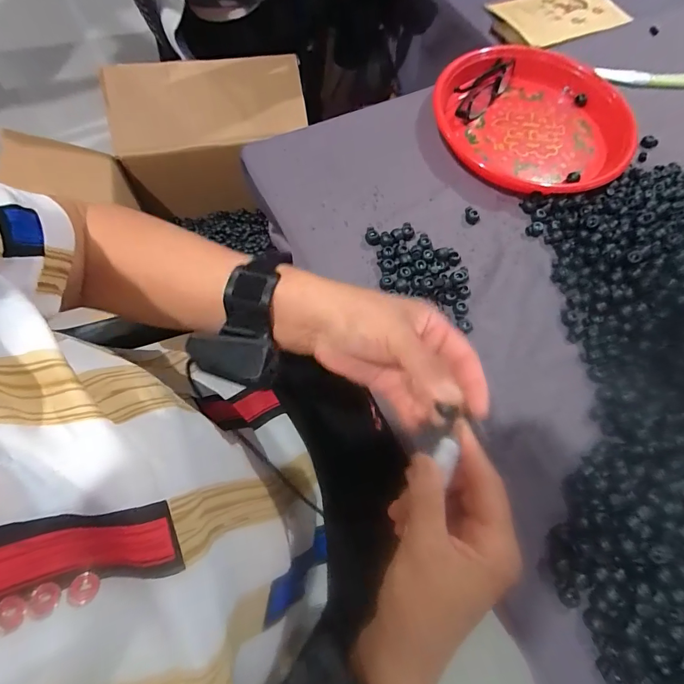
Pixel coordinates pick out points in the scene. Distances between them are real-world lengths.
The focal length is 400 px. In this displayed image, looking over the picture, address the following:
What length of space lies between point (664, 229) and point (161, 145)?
87.9cm

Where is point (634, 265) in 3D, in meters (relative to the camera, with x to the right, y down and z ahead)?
(0.303, -0.080, 0.409)

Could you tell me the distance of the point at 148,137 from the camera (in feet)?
2.69

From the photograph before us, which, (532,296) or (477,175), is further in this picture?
(477,175)

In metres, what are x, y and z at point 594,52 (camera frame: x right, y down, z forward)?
(0.414, -0.474, 0.647)

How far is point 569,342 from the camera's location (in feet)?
1.35

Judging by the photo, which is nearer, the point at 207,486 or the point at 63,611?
the point at 63,611

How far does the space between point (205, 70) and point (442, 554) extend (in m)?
0.95

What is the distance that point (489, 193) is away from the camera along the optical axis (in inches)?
19.16

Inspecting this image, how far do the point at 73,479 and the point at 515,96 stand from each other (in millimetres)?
662

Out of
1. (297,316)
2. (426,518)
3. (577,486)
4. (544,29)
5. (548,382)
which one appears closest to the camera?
(426,518)

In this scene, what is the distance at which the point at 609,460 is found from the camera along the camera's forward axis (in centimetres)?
35.2

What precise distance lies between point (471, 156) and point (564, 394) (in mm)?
315

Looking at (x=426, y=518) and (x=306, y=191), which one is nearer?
(x=426, y=518)

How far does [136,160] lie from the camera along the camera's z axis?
811 millimetres

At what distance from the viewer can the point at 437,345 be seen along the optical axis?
0.901 ft

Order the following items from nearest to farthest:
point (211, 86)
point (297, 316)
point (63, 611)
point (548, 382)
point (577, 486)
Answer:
point (63, 611), point (297, 316), point (577, 486), point (548, 382), point (211, 86)

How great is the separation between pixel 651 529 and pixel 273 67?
967 millimetres

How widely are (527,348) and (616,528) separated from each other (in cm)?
17.3

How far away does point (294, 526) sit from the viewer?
0.37 meters

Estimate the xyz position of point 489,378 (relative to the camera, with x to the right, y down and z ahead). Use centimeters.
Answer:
(14.7, 3.6, 39.5)

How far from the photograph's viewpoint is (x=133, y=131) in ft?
2.67

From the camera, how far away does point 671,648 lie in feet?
0.96
